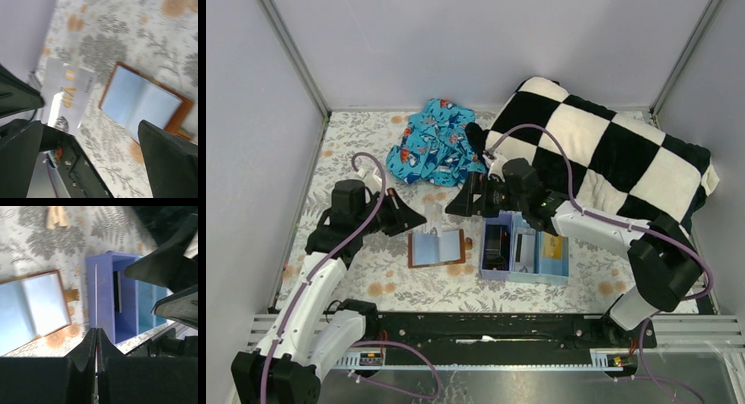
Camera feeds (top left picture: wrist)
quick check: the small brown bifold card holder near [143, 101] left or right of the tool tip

right

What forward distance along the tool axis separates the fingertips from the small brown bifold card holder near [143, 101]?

roughly 0.104m

